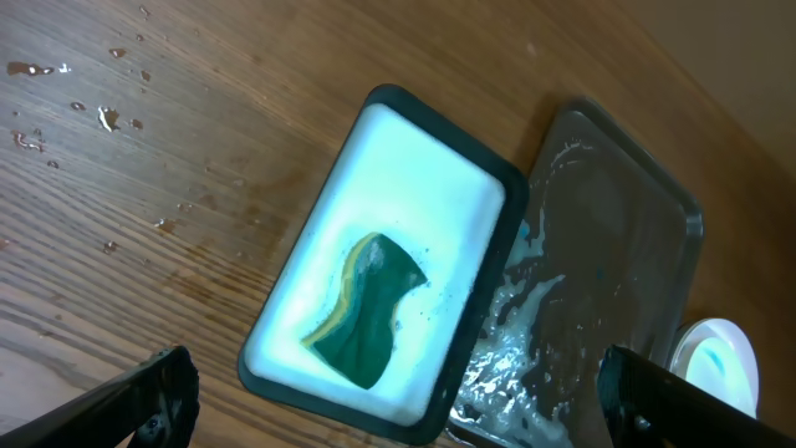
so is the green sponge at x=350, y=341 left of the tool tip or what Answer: Yes.
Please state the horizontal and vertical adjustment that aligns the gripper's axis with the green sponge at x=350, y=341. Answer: 4.1 cm to the left, 16.7 cm down.
